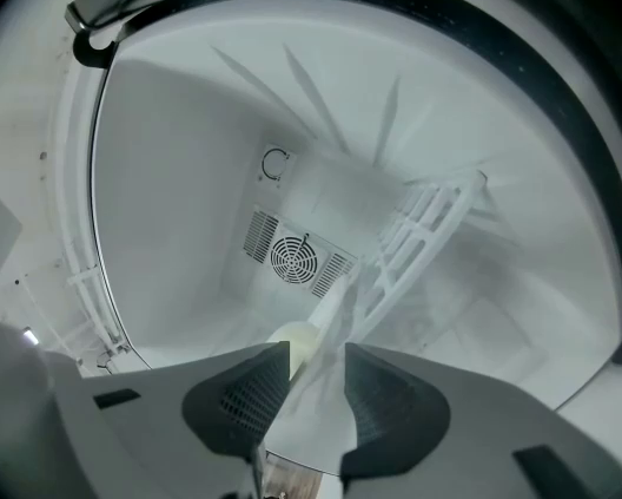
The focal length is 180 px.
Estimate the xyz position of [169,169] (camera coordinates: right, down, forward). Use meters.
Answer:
(-0.146, -0.083, 0.147)

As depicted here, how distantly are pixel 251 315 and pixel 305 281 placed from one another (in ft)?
0.525

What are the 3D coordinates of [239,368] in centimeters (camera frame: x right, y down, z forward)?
(-3.2, 5.3, 6.8)

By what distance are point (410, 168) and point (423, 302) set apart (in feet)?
0.721

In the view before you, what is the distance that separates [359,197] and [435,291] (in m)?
0.182

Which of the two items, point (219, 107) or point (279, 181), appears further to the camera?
point (279, 181)

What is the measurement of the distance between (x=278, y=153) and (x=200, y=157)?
0.356 feet

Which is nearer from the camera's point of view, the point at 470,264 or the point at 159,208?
the point at 159,208

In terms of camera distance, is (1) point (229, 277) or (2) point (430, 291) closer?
(2) point (430, 291)

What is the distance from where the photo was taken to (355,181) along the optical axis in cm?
22.4

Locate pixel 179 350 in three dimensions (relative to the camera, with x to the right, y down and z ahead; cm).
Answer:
(-21.6, 16.4, 23.0)

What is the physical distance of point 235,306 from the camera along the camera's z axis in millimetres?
358

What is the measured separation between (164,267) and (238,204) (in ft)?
0.489

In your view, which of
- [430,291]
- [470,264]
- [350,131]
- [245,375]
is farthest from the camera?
[430,291]

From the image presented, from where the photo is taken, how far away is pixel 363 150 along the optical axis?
0.461 feet

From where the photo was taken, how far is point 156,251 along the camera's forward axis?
0.596 feet

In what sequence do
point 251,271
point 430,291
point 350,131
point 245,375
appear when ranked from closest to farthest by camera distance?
point 245,375 < point 350,131 < point 430,291 < point 251,271

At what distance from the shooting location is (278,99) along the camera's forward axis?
0.335ft

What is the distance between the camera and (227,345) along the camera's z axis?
0.281 metres

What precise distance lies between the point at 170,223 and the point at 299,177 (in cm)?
18.0

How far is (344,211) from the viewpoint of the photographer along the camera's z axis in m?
0.242

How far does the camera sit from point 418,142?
6.9 centimetres

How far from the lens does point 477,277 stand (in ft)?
0.626
